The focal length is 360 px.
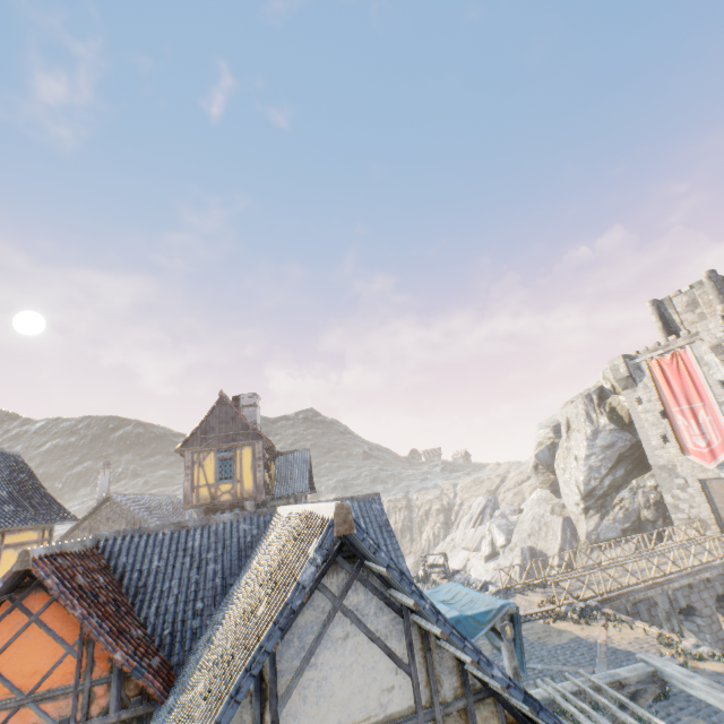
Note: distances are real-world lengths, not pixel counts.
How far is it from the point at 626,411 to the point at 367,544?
39388 millimetres

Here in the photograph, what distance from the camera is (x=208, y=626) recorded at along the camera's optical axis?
302 inches

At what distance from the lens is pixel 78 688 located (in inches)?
253

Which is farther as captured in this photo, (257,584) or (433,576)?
(433,576)

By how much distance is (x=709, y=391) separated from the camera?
26.3 meters

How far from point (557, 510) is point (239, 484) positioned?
3838cm

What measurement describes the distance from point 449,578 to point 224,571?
20586 millimetres

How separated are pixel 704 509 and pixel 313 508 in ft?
115

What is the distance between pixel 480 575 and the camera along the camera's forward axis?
1772 inches

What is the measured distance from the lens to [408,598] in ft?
13.0

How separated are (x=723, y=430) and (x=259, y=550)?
3275cm

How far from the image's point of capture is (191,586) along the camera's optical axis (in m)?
8.58

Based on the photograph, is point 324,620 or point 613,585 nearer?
point 324,620

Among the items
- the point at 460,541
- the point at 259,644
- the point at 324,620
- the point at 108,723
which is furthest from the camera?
the point at 460,541

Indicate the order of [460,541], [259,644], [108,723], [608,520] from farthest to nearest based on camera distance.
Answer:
[460,541] → [608,520] → [108,723] → [259,644]

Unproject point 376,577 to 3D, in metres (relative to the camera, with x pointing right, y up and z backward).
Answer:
(0.18, -2.69, -4.52)

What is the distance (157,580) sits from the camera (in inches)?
339

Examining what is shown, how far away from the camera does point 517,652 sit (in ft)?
33.6

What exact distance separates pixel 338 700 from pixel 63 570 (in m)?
6.15

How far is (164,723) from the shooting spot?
4938 mm

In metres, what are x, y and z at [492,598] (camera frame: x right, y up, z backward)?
(3.79, -6.88, -10.51)

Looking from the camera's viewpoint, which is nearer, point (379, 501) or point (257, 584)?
point (257, 584)

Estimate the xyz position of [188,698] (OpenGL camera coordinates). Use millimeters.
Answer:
(-2252, -4365, -4695)
